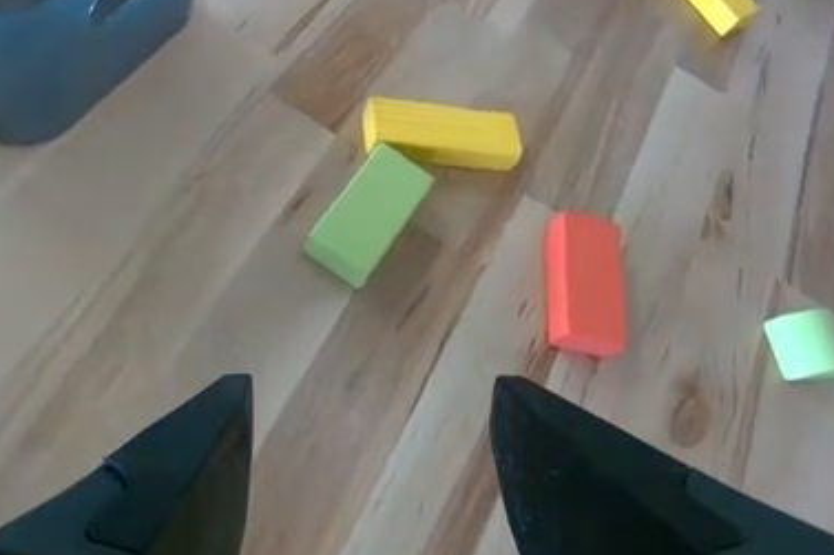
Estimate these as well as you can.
[request] A mislabeled point sits on the yellow bar near 441,131 although it was supposed to mark the red bar near 580,281. Is the mistake an offset to the left or right?
[reply] Left.
[request] If you reflected this image in a mirror held along its bottom edge, would the reflection show the red bar near 580,281 to the left or right of the green bar near 370,213?
[reply] Right.
[request] Trimming the image upward from its lower edge, which of the yellow bar near 441,131 or the red bar near 580,281 is the first to be trimmed off?
[reply] The red bar.
